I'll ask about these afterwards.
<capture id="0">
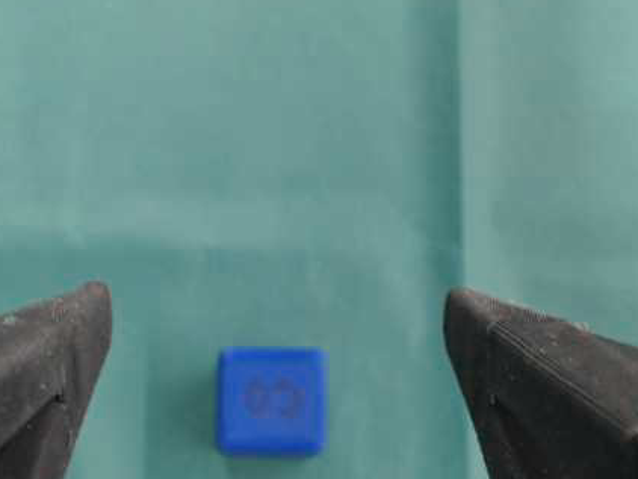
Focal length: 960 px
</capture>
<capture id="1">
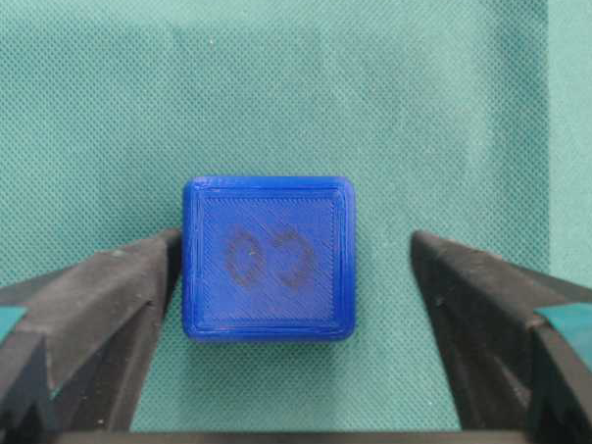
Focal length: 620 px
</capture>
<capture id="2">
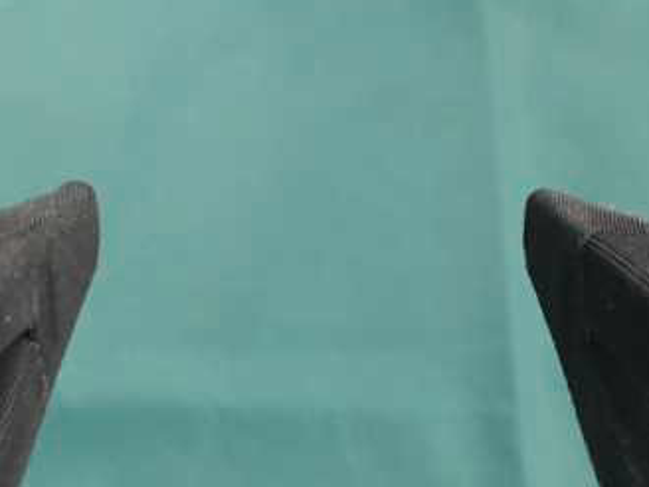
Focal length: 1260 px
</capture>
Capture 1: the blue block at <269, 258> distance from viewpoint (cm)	14
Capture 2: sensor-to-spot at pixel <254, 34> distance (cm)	55
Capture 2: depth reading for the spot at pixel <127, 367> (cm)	46
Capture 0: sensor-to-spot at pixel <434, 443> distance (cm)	39
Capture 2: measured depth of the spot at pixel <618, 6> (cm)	57
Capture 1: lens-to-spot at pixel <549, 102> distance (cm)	19
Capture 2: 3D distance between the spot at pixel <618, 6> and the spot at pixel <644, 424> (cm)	46
